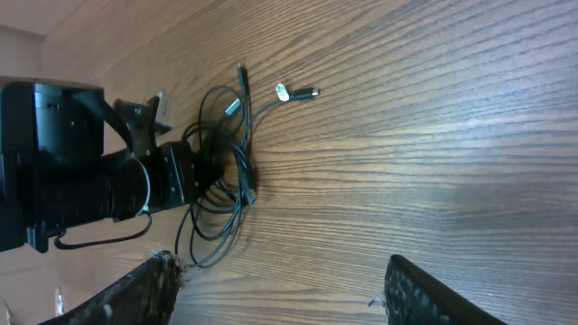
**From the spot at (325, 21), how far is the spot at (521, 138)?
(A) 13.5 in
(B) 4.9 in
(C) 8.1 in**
(C) 8.1 in

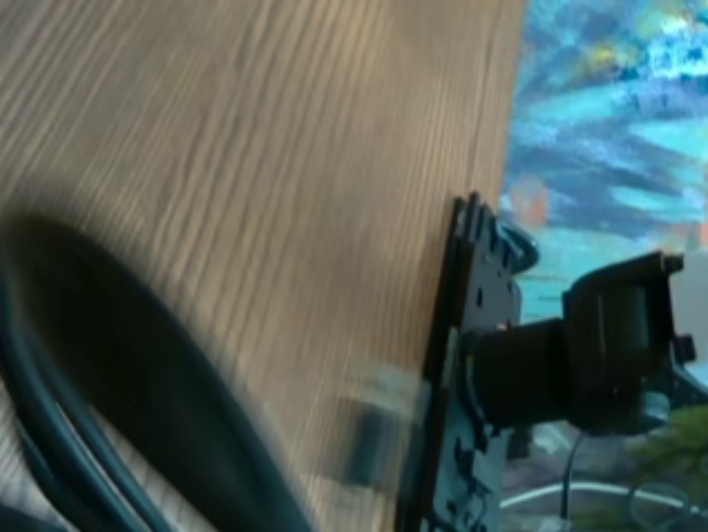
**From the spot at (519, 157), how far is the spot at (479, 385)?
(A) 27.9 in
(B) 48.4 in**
(A) 27.9 in

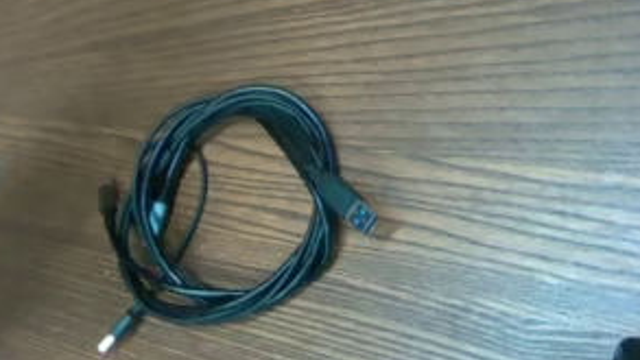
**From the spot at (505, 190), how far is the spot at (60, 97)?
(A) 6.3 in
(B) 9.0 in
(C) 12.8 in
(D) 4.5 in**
(C) 12.8 in

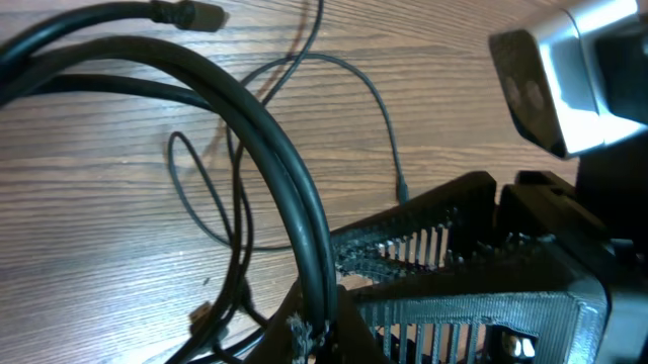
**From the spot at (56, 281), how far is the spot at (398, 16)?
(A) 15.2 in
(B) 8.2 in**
(A) 15.2 in

